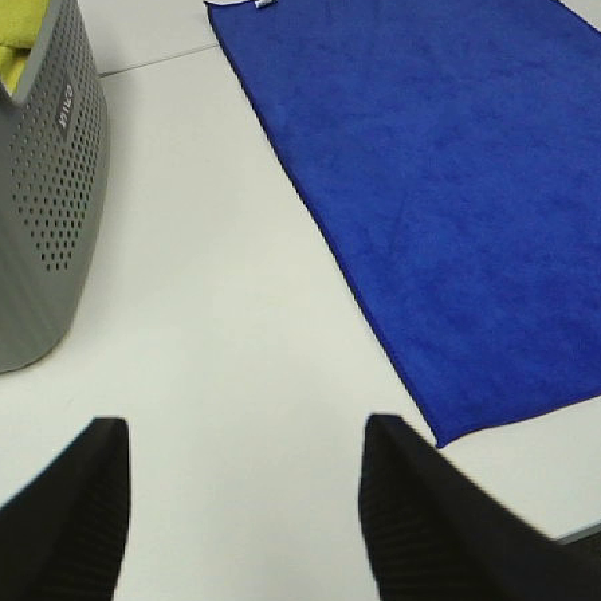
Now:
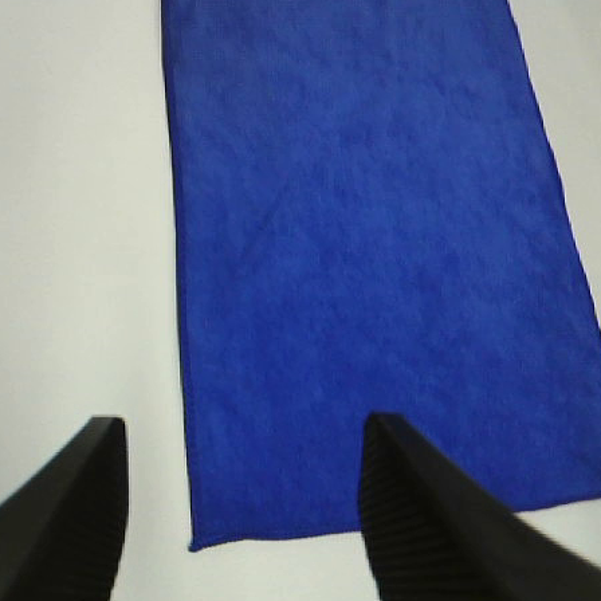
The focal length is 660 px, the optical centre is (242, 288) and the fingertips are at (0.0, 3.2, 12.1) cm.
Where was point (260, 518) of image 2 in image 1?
[487, 411]
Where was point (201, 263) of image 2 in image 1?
[361, 266]
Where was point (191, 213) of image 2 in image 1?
[340, 240]
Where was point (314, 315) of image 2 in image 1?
[470, 263]
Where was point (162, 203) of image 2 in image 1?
[317, 244]
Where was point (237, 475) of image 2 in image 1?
[453, 388]
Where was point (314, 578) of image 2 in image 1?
[562, 442]
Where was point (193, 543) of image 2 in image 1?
[439, 442]
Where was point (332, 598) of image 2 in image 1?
[588, 453]
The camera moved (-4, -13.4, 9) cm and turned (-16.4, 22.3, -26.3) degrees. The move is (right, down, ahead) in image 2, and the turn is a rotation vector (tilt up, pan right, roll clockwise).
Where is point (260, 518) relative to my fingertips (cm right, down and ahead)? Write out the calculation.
Match in image 1: (487, 411)
Lens distortion: small
Corrected for the turn = (487, 411) rotated by (16.4, -22.3, 26.3) degrees = (193, 255)
Shift in y = 255 - 518 = -263 px
Pixels from centre = 255 - 288 = -33 px
Depth = (focal length * move down - pixels from centre * move ahead) / shift = (660 * (-13.4) - (-33) * 9) / (-263) = (-8844 - (-297)) / (-263) = -8547 / (-263) = 32.5 cm
Right of the camera = (x - centre x) * depth / focal length = (260 - 242) * 32.5 / 660 = 0.9 cm
Down from the camera = (y - centre y) * depth / focal length = (518 - 288) * 32.5 / 660 = 11.3 cm
From the fingertips = (right, down, depth) - fingertips = (0.9, 11.3, 32.5) - (0.0, 3.2, 12.1) = (0.9, 8.1, 20.4) cm
Is that point where the fingertips would close? no
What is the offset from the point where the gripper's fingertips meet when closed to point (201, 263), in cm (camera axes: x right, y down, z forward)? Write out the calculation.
Match in image 1: (361, 266)
Lens distortion: small
Corrected for the turn = (361, 266) rotated by (16.4, -22.3, 26.3) degrees = (150, 72)
Shift in y = 72 - 263 = -191 px
Pixels from centre = 72 - 288 = -216 px
Depth = (focal length * move down - pixels from centre * move ahead) / shift = (660 * (-13.4) - (-216) * 9) / (-191) = (-8844 - (-1944)) / (-191) = -6900 / (-191) = 36.1 cm
Right of the camera = (x - centre x) * depth / focal length = (201 - 242) * 36.1 / 660 = -2.2 cm
Down from the camera = (y - centre y) * depth / focal length = (263 - 288) * 36.1 / 660 = -1.4 cm
From the fingertips = (right, down, depth) - fingertips = (-2.2, -1.4, 36.1) - (0.0, 3.2, 12.1) = (-2.2, -4.6, 24.0) cm
Is that point where the fingertips would close? no
